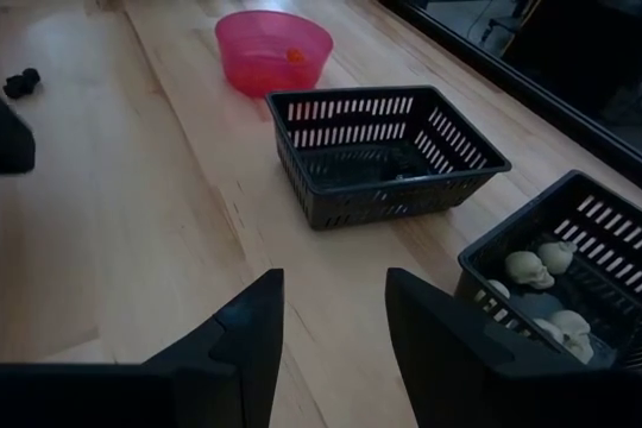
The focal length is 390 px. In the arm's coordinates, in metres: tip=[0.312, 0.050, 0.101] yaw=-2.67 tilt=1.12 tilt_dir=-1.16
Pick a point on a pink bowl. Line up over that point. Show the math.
Pink bowl: at (275, 46)
Going straight down, the gripper lands at: (287, 410)
Offset right in the image ≈ -0.024 m
Offset up in the image ≈ 0.374 m
Image right, in the arm's axes = (cos(yaw), sin(yaw)) = (cos(-2.67), sin(-2.67)) = (-0.891, -0.454)
Image up, in the arm's axes = (-sin(yaw), cos(yaw)) = (0.454, -0.891)
Move = offset right × image right + offset up × image up = -0.024 × (-0.891, -0.454) + 0.374 × (0.454, -0.891) = (0.191, -0.322) m
Goal = tip + move = (0.312, 0.050) + (0.191, -0.322) = (0.503, -0.272) m
Length of the move = √(0.191² + (-0.322)²) = 0.374 m
Lined up before moving (within 0.02 m)? 0.374 ≥ 0.02, so no
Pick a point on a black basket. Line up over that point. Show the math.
Black basket: at (385, 156)
Going straight down, the gripper lands at: (287, 410)
Offset right in the image ≈ 0.082 m
Offset up in the image ≈ 0.212 m
Image right, in the arm's axes = (cos(yaw), sin(yaw)) = (cos(-2.67), sin(-2.67)) = (-0.891, -0.454)
Image up, in the arm's axes = (-sin(yaw), cos(yaw)) = (0.454, -0.891)
Move = offset right × image right + offset up × image up = 0.082 × (-0.891, -0.454) + 0.212 × (0.454, -0.891) = (0.023, -0.226) m
Goal = tip + move = (0.312, 0.050) + (0.023, -0.226) = (0.335, -0.176) m
Length of the move = √(0.023² + (-0.226)²) = 0.227 m
Lined up before moving (within 0.02 m)? 0.227 ≥ 0.02, so no
